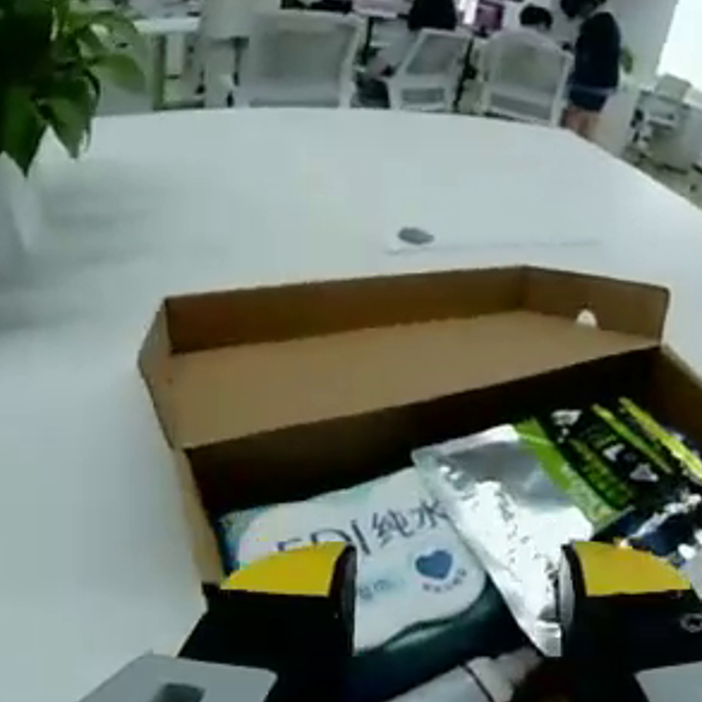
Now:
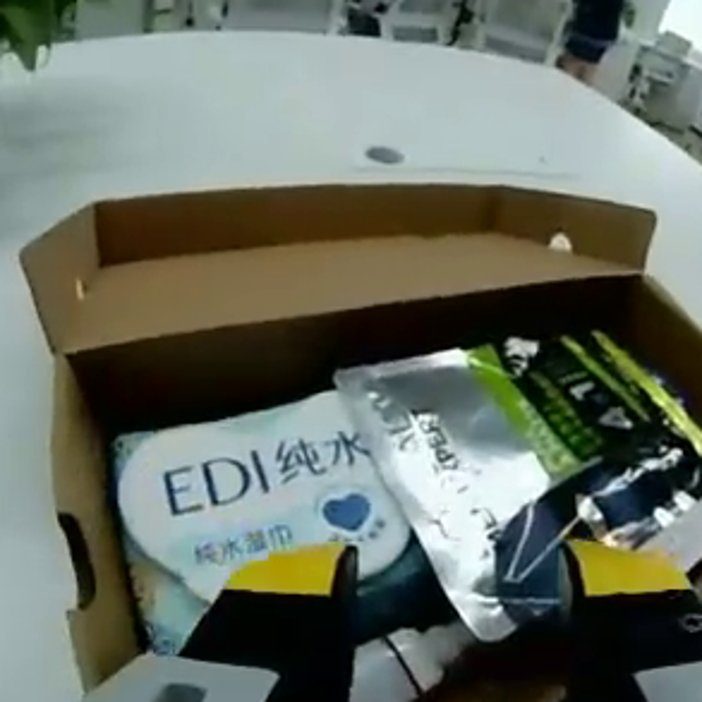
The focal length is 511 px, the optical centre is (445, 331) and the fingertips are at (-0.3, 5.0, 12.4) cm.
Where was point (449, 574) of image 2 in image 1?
[519, 608]
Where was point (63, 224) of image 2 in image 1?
[153, 327]
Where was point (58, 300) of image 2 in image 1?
[164, 400]
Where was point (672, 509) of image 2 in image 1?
[693, 544]
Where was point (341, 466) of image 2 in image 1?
[426, 528]
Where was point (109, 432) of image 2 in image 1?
[215, 511]
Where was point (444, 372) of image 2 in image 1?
[500, 446]
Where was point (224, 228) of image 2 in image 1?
[284, 319]
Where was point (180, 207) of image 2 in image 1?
[244, 301]
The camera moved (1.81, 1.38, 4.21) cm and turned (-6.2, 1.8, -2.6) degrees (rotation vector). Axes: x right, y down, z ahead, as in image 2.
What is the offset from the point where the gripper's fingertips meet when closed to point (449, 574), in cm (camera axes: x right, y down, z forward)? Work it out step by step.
Match in image 1: (519, 608)
Lens distortion: too large to triangulate
Estimated depth ~ 15.2 cm
Right of the camera ~ 0.2 cm
Down from the camera ~ 7.9 cm
Offset = (right, down, depth) - fingertips = (0.2, 7.9, 15.2) - (-0.3, 5.0, 12.4) = (0.5, 2.9, 2.8) cm
Between the fingers? no
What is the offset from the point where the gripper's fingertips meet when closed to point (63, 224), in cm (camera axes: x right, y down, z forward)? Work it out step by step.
Match in image 1: (153, 327)
Lens distortion: too large to triangulate
Estimated depth ~ 17.6 cm
Right of the camera ~ -17.0 cm
Down from the camera ~ -4.8 cm
Offset = (right, down, depth) - fingertips = (-17.0, -4.8, 17.6) - (-0.3, 5.0, 12.4) = (-16.7, -9.8, 5.2) cm
Between the fingers? no
